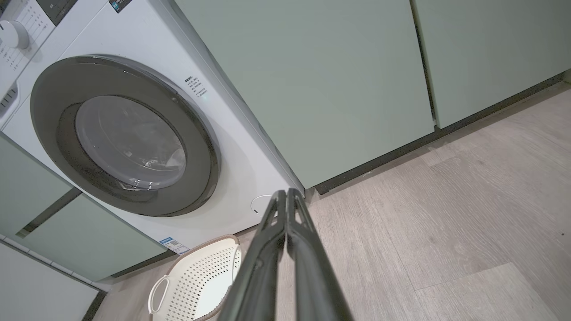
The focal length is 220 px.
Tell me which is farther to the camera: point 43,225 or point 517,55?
point 43,225

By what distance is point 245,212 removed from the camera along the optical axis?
0.770 meters

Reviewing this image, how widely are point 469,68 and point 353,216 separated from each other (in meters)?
0.485

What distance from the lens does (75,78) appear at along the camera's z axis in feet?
1.556

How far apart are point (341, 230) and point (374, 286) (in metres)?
0.174

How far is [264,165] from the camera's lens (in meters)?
0.649

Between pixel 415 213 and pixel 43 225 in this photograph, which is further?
pixel 43 225

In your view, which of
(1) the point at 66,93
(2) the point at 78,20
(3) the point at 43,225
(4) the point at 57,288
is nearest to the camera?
(2) the point at 78,20

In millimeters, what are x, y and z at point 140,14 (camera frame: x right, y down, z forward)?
(-290, -294, 422)

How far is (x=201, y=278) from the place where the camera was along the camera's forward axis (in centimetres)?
72.1

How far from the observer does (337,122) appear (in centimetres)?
58.7

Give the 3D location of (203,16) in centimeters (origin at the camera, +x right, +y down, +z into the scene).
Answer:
(-16.7, -29.3, 43.5)

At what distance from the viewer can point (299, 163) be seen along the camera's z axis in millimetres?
658

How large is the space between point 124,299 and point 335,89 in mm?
1292

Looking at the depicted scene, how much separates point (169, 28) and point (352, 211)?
2.152 ft

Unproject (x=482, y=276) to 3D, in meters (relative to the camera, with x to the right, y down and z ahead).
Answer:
(0.373, 0.221, 0.395)

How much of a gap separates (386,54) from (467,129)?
1.332ft

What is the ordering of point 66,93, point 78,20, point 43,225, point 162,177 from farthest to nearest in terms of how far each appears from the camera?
point 43,225
point 162,177
point 66,93
point 78,20

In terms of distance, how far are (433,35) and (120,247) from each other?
1.274m

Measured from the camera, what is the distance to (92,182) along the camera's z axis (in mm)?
642

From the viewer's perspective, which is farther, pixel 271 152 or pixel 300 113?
pixel 271 152

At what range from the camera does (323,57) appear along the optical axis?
0.493 m

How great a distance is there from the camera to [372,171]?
2.436ft
